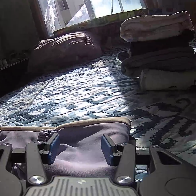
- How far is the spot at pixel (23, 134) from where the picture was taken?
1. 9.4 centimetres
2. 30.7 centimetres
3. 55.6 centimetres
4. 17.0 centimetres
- 2. 30.7 centimetres
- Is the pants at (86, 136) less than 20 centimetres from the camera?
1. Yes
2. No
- 2. No
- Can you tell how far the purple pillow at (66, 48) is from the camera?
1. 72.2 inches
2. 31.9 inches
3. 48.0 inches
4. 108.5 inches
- 3. 48.0 inches
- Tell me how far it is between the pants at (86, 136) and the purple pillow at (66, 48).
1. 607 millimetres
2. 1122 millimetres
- 2. 1122 millimetres
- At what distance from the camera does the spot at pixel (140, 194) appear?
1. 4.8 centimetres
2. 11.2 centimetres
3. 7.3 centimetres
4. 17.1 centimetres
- 1. 4.8 centimetres
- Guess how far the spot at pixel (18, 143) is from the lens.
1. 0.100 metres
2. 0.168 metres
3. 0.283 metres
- 3. 0.283 metres
